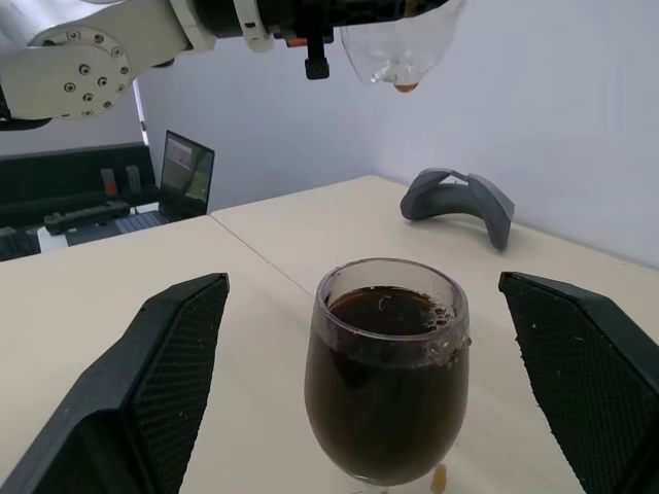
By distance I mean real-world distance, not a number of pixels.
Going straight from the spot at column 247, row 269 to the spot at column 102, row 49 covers 0.343 m.
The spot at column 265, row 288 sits 0.479 m from the camera.
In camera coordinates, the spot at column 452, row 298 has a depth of 0.168 m.
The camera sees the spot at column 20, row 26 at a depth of 0.195 m.
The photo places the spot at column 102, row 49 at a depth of 0.208 m.
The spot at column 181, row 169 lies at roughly 0.957 m from the camera.
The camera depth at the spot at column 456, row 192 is 0.619 m.
